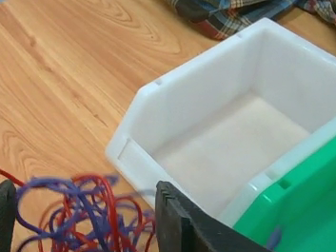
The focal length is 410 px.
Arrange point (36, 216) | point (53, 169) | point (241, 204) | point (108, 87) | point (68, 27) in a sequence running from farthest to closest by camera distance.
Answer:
point (68, 27) → point (108, 87) → point (53, 169) → point (36, 216) → point (241, 204)

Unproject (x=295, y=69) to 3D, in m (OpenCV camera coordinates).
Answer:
(0.106, -0.047, 0.371)

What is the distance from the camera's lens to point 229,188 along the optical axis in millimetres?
355

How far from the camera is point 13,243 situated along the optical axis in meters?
0.315

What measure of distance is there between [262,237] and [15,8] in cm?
42.6

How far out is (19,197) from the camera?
1.106 feet

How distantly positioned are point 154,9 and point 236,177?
0.260 m

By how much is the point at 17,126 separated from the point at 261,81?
0.243m

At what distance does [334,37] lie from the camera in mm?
487

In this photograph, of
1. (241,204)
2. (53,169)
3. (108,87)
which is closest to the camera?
(241,204)

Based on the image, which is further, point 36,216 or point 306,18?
point 306,18

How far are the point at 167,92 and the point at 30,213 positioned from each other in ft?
0.503

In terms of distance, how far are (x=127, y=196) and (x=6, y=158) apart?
12.6cm

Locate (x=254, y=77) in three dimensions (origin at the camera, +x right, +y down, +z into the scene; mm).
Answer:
(82, -47, 417)

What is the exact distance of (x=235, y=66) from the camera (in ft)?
1.241

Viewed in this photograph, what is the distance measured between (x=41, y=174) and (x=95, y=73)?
0.457 ft

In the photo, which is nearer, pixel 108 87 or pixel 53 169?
pixel 53 169

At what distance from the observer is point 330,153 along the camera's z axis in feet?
0.930

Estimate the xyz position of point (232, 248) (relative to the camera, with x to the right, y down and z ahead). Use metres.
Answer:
(0.013, 0.026, 0.088)

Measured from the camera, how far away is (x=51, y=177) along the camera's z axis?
1.167ft

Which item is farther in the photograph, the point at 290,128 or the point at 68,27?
the point at 68,27

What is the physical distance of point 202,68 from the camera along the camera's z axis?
34.4 centimetres

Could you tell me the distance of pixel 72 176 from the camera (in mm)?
360
